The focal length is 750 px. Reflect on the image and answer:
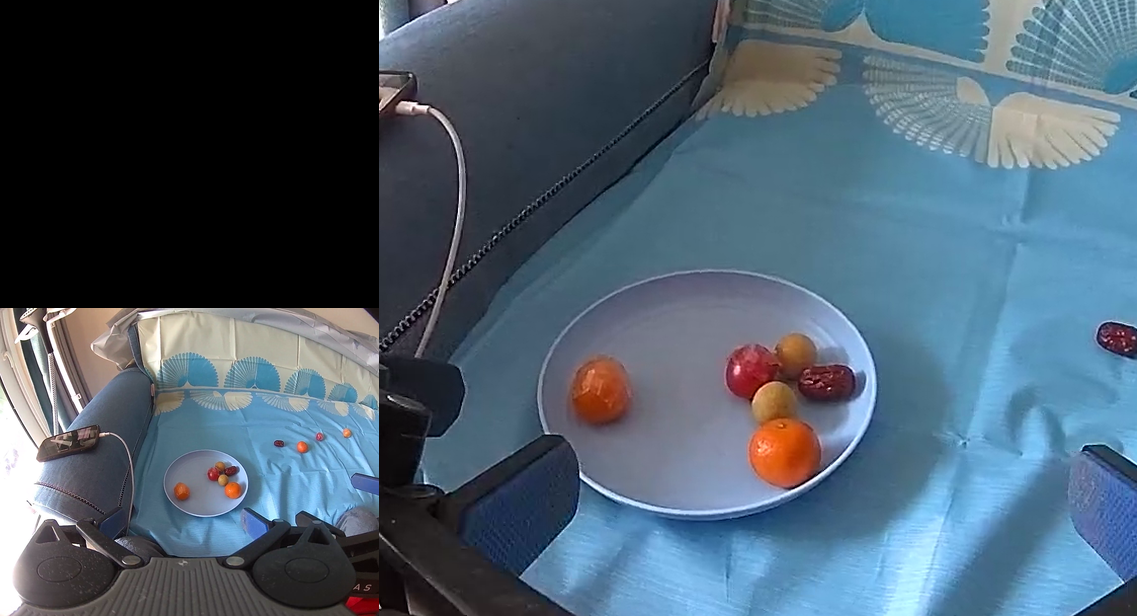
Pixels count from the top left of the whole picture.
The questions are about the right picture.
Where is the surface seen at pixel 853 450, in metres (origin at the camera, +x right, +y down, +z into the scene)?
(0.054, 0.082, 0.431)

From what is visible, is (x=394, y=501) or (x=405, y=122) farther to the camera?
(x=405, y=122)

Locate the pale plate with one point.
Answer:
(651,483)

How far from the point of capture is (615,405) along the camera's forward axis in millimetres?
438

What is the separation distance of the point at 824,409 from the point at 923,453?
0.065 m

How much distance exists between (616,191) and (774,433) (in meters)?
0.331

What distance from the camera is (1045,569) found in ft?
1.176

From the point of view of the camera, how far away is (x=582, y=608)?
36.2cm

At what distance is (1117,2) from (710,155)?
0.439 m

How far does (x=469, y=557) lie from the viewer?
79 millimetres

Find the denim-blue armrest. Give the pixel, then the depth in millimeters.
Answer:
(549,76), 570 millimeters

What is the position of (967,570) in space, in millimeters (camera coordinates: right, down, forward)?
(103, 133, 357)

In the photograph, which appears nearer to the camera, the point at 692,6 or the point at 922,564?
the point at 922,564

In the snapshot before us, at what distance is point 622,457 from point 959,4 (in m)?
0.574

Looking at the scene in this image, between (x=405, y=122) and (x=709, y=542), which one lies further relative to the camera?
(x=405, y=122)

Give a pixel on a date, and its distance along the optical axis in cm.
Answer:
(1119,339), 47.0 cm

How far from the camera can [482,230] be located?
0.514m

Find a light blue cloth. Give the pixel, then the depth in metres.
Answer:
(1034, 299), 0.527 metres

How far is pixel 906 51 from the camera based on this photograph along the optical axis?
0.766 metres

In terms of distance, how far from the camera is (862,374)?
455 millimetres

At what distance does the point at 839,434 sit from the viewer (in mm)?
424
